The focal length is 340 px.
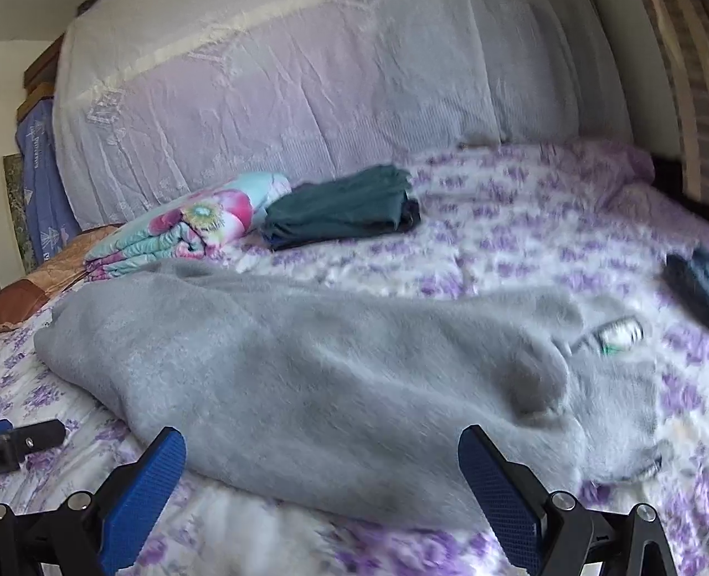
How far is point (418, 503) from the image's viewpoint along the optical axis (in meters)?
0.108

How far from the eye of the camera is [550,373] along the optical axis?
0.463ft

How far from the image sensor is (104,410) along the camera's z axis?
0.213 metres

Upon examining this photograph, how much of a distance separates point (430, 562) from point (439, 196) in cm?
71.9

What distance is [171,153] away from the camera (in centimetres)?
92.3

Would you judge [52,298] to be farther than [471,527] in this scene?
Yes

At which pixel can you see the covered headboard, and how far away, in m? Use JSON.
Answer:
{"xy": [321, 78], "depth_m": 0.813}

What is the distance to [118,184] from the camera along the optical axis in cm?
96.1

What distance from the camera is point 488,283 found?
0.346 m

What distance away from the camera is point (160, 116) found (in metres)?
0.865

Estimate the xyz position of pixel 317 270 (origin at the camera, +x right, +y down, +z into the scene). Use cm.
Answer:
(-4.9, -2.5, 46.0)

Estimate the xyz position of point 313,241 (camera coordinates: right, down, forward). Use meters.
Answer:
(-0.071, -0.084, 0.600)

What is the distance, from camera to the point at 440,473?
0.376 ft

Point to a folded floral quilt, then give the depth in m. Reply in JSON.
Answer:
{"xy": [188, 228], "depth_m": 0.586}

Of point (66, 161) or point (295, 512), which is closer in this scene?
point (295, 512)

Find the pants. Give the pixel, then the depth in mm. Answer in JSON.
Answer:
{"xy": [321, 389], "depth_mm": 164}

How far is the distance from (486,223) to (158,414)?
0.568m

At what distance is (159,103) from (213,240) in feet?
2.199

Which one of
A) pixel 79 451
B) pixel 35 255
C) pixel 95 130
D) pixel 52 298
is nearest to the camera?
pixel 79 451

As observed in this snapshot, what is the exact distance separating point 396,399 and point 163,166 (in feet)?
3.672
